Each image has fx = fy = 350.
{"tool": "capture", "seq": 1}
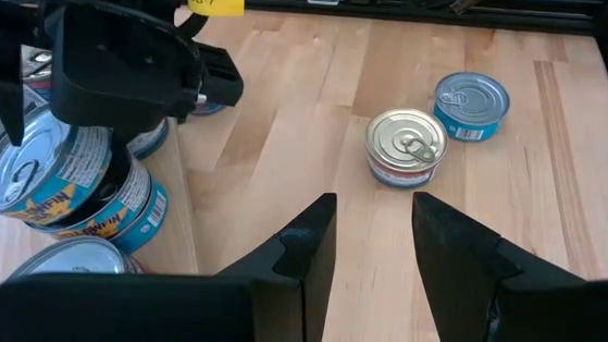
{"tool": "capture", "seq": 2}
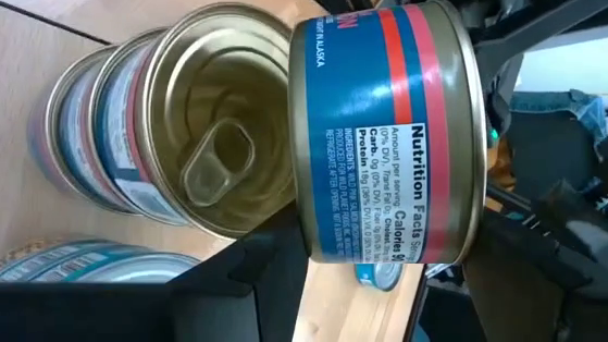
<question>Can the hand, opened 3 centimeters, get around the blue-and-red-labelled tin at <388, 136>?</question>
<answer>No.</answer>
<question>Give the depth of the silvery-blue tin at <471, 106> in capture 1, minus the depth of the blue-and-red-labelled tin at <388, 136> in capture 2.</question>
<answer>32.5 centimeters.</answer>
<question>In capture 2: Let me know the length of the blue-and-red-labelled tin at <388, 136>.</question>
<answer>6.7 centimeters.</answer>
